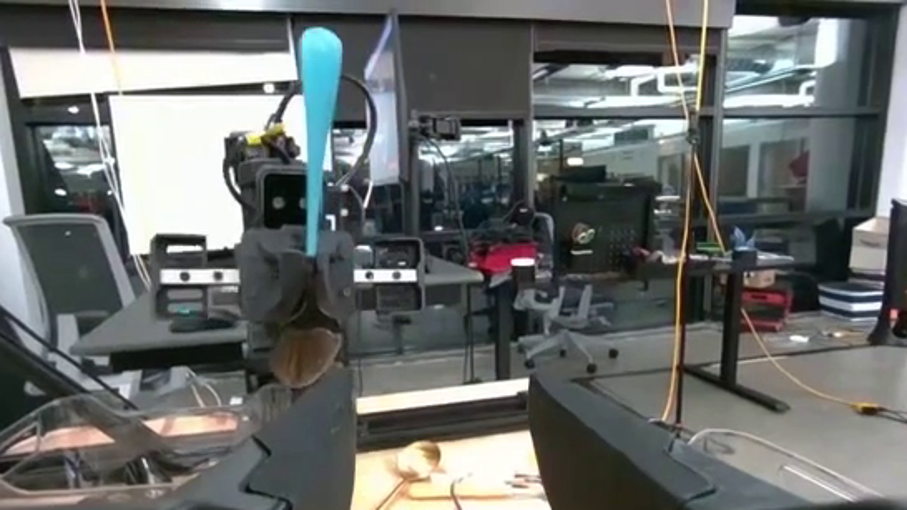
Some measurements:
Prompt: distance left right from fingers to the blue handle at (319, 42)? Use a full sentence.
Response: The left/right gap between the gripper fingers and the blue handle at (319, 42) measures 2.1 in left.

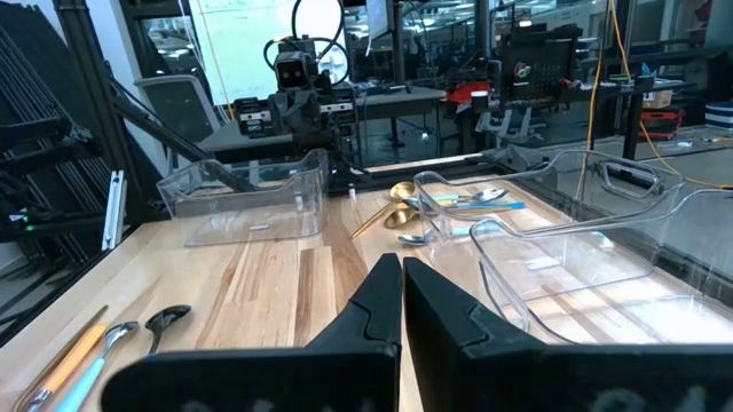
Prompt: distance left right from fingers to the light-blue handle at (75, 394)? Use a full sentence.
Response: The left/right gap between the gripper fingers and the light-blue handle at (75, 394) measures 10.6 in left.

